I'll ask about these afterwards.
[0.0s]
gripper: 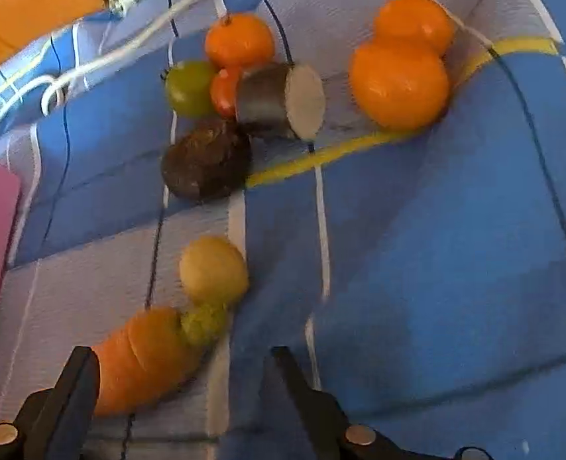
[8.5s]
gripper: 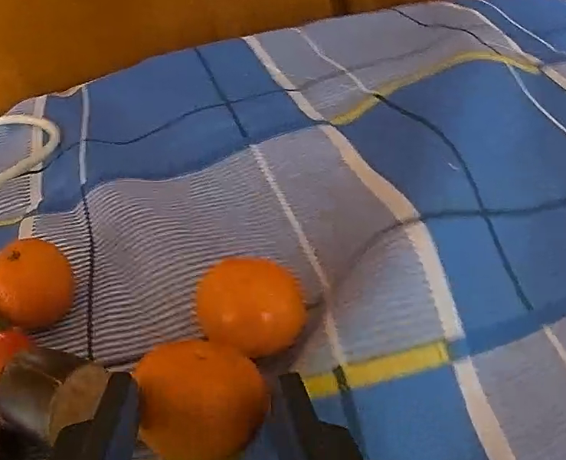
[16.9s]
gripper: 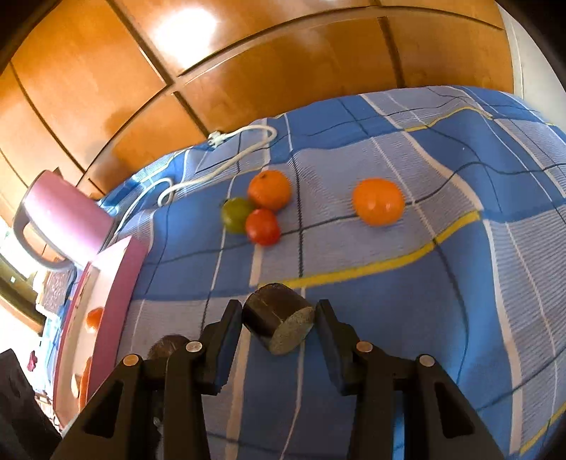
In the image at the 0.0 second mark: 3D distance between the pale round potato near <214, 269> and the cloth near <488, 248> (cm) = 9.4
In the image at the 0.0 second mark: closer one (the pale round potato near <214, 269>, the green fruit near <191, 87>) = pale round potato
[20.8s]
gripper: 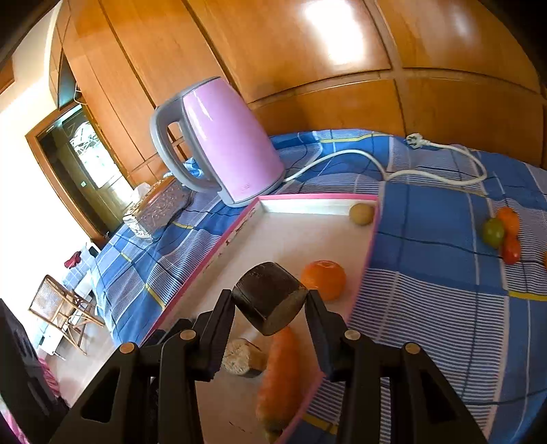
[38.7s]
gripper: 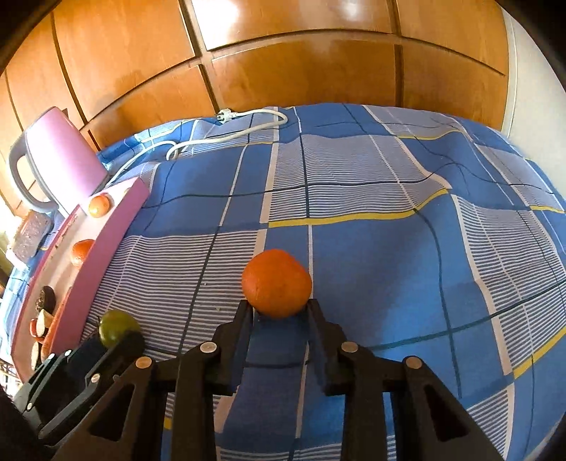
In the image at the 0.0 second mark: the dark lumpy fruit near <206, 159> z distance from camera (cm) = 17.3
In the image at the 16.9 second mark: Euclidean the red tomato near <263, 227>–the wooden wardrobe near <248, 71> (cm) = 31.2
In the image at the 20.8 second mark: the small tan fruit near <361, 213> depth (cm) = 22.9
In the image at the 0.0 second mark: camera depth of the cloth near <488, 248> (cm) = 11.9
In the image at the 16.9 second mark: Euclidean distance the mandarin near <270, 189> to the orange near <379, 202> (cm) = 9.2
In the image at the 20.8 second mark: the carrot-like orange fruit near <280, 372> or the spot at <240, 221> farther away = spot at <240, 221>
